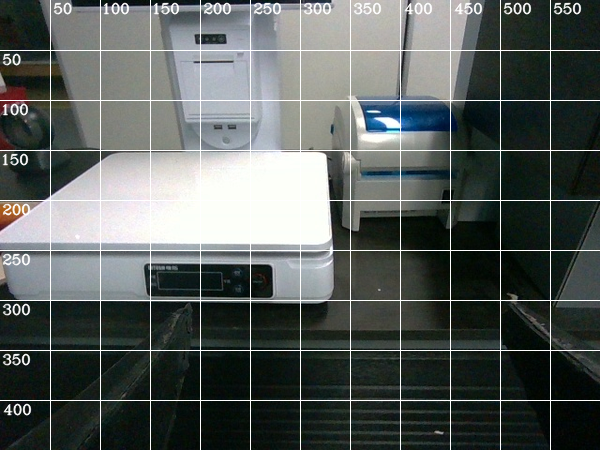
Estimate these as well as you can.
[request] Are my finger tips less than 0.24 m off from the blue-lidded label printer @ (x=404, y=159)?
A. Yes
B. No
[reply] B
